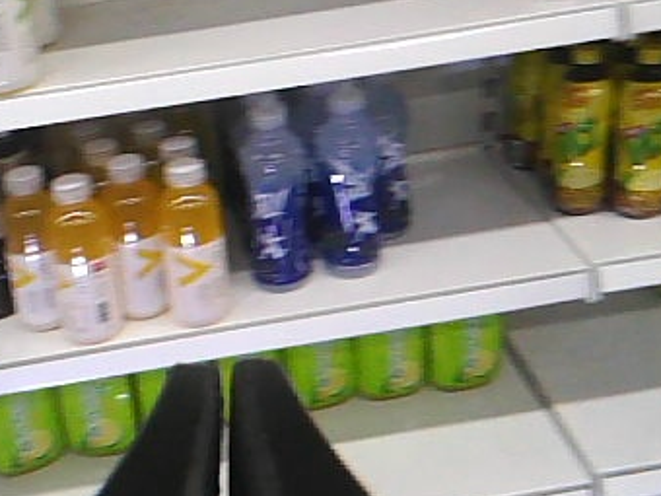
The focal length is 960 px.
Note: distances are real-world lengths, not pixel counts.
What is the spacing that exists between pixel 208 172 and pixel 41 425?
1.308ft

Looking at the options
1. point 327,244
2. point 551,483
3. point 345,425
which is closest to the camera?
point 327,244

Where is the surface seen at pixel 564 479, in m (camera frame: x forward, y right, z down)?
(1.212, 0.275, 0.275)

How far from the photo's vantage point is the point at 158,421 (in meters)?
0.100

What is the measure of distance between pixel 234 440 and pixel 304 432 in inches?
0.39

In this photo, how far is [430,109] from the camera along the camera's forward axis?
1331mm

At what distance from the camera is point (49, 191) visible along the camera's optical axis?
101.7 cm

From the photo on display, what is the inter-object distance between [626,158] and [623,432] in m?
0.351

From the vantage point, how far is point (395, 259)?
115.7cm

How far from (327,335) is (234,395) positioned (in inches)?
38.48

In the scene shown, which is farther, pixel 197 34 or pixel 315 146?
pixel 315 146

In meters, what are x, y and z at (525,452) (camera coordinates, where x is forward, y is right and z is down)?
(1.249, 0.238, 0.252)

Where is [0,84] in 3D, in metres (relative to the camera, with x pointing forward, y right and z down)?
(0.888, -0.316, -0.157)

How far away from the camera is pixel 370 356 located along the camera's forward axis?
1281 millimetres

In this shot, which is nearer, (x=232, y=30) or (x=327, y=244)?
(x=232, y=30)

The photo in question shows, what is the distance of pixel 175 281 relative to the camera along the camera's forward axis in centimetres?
103.7

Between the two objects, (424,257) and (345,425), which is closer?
(424,257)

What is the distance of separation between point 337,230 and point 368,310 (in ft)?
0.325

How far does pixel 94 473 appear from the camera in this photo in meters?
1.235

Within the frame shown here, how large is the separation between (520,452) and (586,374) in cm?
18.3

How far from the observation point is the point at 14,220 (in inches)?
39.58

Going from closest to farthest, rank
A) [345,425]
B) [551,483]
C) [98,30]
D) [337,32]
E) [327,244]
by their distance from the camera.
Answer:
[337,32]
[98,30]
[327,244]
[551,483]
[345,425]

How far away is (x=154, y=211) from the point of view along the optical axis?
1010 mm
